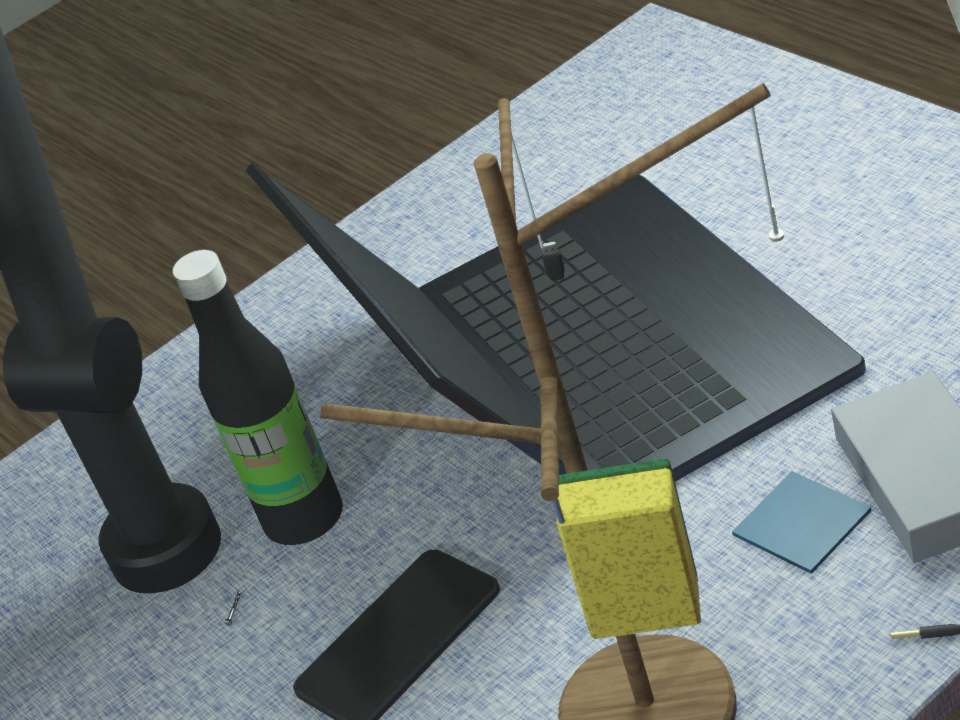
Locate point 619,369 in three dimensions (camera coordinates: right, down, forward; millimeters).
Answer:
(100, 7, 1411)

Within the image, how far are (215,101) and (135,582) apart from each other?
2170 millimetres

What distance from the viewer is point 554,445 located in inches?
37.72

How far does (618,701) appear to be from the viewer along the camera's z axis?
118.3 centimetres

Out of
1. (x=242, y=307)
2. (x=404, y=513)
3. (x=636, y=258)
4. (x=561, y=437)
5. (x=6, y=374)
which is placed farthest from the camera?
(x=242, y=307)

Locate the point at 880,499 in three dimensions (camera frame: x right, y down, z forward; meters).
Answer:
(0.256, 0.089, 1.254)

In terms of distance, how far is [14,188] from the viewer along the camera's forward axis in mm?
1196

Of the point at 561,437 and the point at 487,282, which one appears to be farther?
the point at 487,282

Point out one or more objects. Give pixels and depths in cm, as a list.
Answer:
- phone (396,638): 127.4 cm
- tile (801,521): 127.0 cm

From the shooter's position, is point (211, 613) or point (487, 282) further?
point (487, 282)

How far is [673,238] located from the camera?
1512 mm

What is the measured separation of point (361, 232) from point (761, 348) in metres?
0.40

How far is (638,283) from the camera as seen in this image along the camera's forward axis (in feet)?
4.86

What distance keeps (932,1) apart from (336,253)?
6.689ft

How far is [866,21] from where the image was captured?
3.13m

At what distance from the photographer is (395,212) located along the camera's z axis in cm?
165.0

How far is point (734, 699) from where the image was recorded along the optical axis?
116.7 centimetres

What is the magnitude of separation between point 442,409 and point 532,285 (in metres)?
0.48
